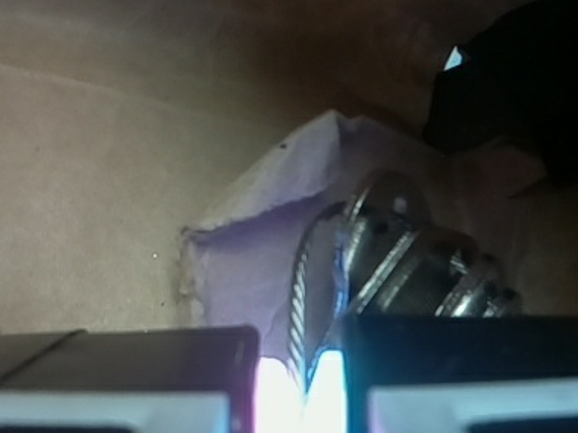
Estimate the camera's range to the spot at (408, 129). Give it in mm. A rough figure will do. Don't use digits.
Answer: Ninety-nine millimetres.
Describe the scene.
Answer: A shiny, ridged metal item with a twisted wire loop rests on a crumpled purplish scrap over a brown surface. Two dark gripper jaws reach in along the bottom, with a bright glow between them. A black object sits in the shadowy upper right.
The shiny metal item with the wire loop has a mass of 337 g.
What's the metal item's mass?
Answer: The metal item's mass is 337 g.
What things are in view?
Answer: Shiny metal item, twisted wire, purplish scrap, black object, gripper jaws, brown surface
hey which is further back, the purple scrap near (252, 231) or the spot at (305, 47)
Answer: The spot at (305, 47).
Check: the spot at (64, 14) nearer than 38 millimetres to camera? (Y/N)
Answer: N.
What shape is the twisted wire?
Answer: The twisted wire is bent into a curved loop.
